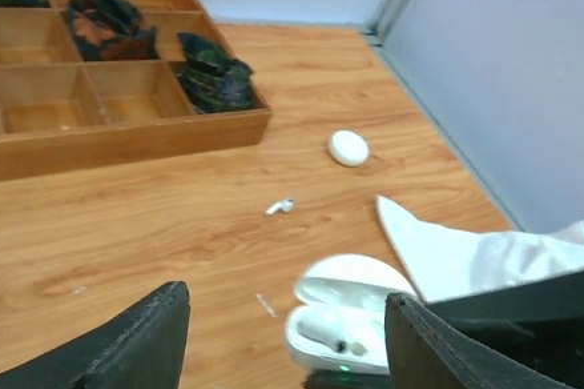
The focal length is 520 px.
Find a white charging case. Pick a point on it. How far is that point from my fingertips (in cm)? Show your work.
Where the fingertips would meet: at (283, 301), depth: about 14.9 cm
White charging case: at (347, 288), depth: about 19.5 cm
Forward = object depth - fingertip depth = 19.5 - 14.9 = 4.6 cm
Right of the fingertips: about 2.4 cm
Down from the fingertips: about 0.1 cm
Total distance = sqrt(forward^2 + right^2 + down^2) = sqrt(4.6^2 + 2.4^2 + 0.1^2) = 5.2 cm
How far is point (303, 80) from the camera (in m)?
0.696
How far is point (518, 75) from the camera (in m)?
0.726
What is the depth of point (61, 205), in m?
0.448
